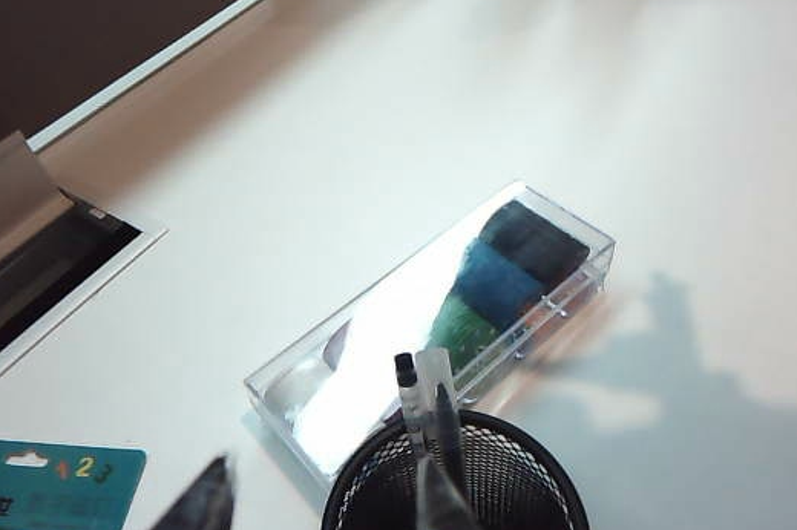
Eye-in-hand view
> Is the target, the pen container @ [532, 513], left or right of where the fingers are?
Looks like right.
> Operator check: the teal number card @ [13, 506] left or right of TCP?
Should be left.
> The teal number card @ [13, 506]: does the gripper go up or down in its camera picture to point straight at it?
Down in the wrist-cam view.
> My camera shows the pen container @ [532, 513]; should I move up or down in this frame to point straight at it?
Down from the camera's view.
